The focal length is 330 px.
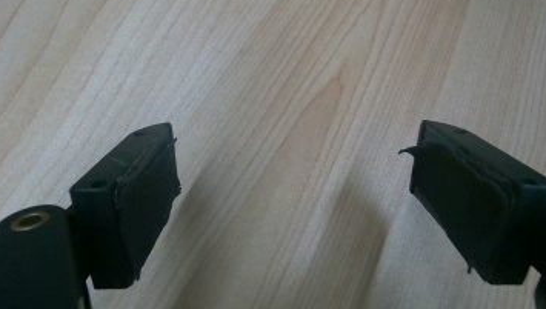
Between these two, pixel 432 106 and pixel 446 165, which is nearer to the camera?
pixel 446 165

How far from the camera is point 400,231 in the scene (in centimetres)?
11.2

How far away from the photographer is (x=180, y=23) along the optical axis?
0.132 m

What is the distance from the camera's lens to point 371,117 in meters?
0.126

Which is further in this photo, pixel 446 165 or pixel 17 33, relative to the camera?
pixel 17 33

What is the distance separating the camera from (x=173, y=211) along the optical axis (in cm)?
10.7

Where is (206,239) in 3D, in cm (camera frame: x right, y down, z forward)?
(-2.1, 2.6, 10.4)

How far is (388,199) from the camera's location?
0.378 feet

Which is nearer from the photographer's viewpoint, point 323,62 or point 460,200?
point 460,200

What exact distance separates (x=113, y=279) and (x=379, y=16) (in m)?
0.140

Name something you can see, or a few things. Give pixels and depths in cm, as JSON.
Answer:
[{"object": "table", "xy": [277, 63], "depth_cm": 13.0}]

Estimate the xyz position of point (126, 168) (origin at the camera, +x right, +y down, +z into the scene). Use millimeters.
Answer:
(-32, 3, 72)

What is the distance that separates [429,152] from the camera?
91mm

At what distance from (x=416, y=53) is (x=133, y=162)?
120 millimetres

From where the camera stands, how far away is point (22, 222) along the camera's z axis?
0.214 feet

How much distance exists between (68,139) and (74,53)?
35 mm

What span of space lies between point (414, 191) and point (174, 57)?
101 millimetres

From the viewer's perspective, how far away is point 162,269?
0.100m
